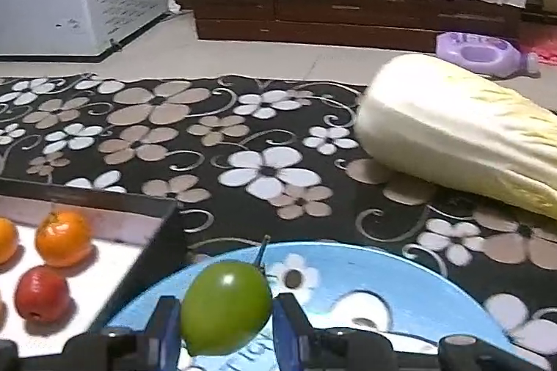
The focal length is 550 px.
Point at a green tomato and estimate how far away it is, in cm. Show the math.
Location: (228, 298)
Edge pixels: (226, 261), (226, 354)
Apparent size = 354 − 261 = 93 px
Real size ≈ 2.5 cm
Distance = focal length × real size ÷ apparent size = 550 × 2.5 ÷ 93 = 14.8 cm
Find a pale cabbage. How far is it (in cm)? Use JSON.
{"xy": [436, 122], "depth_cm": 33.8}
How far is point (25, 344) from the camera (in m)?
0.30
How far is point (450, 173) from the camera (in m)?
0.35
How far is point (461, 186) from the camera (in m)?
0.35
